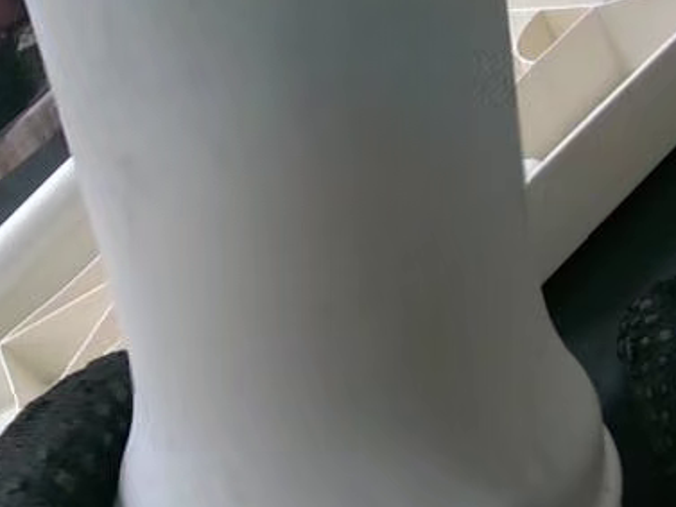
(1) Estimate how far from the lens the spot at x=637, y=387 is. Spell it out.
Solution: nine centimetres
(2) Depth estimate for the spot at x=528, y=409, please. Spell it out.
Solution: six centimetres
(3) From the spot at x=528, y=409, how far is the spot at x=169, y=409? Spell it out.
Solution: three centimetres
